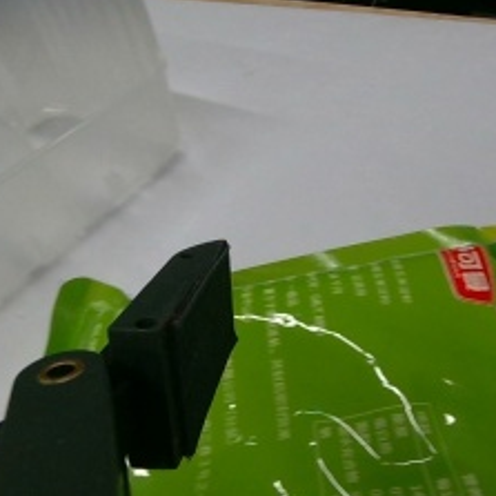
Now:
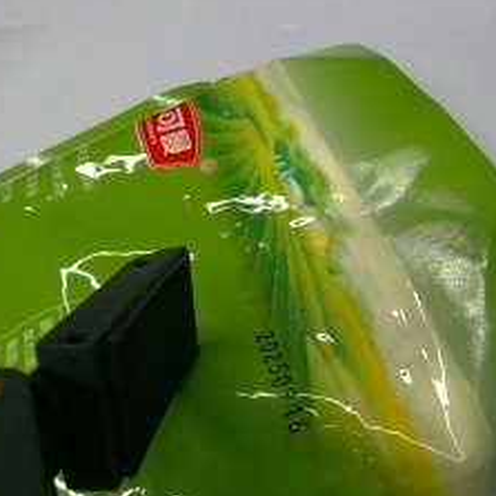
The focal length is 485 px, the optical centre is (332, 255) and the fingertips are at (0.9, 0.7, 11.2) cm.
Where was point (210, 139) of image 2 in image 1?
out of view
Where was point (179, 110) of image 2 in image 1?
[475, 253]
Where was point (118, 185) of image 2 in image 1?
[432, 306]
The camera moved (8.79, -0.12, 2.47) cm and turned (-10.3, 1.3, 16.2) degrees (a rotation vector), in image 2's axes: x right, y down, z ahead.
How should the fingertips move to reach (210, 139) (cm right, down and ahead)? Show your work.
Same point in image 1: out of view, so can't triangulate
Depth: about 13.6 cm
Right of the camera = (x - centre x) * depth / focal length = (210 - 332) * 13.6 / 485 = -3.4 cm
Down from the camera = (y - centre y) * depth / focal length = (139 - 255) * 13.6 / 485 = -3.3 cm
Offset = (right, down, depth) - fingertips = (-3.4, -3.3, 13.6) - (0.9, 0.7, 11.2) = (-4.3, -4.0, 2.4) cm
Is that point where the fingertips would close? no
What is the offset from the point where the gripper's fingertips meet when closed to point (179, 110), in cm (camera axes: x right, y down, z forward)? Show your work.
Same point in image 1: (475, 253)
Lens distortion: small
Without the rotation = (475, 253) rotated by (10.3, -1.3, -16.2) degrees = (448, 127)
Shift in x = 448 - 179 = 269 px
Pixels from centre = 448 - 332 = 116 px
Depth = (focal length * move right - pixels from centre * move ahead) / shift = (485 * 8.79 - 116 * 2.47) / 269 = (4263.15 - 286.52) / 269 = 3976.63 / 269 = 14.8 cm
Right of the camera = (x - centre x) * depth / focal length = (179 - 332) * 14.8 / 485 = -4.7 cm
Down from the camera = (y - centre y) * depth / focal length = (110 - 255) * 14.8 / 485 = -4.4 cm
Offset = (right, down, depth) - fingertips = (-4.7, -4.4, 14.8) - (0.9, 0.7, 11.2) = (-5.6, -5.1, 3.6) cm
Is that point where the fingertips would close? no
